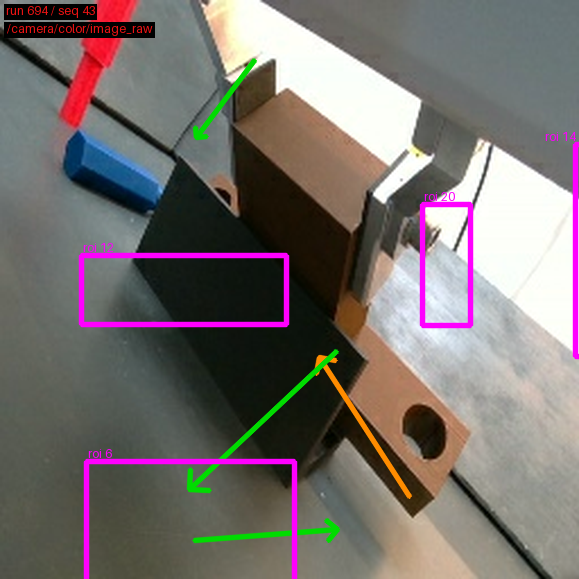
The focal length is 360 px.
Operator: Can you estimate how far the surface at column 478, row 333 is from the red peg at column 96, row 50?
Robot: The distance separating the red peg at column 96, row 50 and the surface at column 478, row 333 is roughly 16.4 in.
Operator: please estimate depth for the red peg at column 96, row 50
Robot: Looking through the camera, the red peg at column 96, row 50 is about 10.6 in away.
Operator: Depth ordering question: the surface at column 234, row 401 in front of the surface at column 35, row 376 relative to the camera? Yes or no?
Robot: No.
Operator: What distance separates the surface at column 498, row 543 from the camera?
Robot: The z-distance from the camera to the surface at column 498, row 543 is 10.6 in.
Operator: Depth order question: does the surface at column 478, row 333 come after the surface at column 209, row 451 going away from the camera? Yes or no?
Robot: Yes.
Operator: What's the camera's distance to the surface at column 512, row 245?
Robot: In this image, the depth of the surface at column 512, row 245 is roughly 22.3 in.
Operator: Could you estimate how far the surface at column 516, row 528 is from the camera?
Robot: The surface at column 516, row 528 has a depth from the camera of 11.4 in.
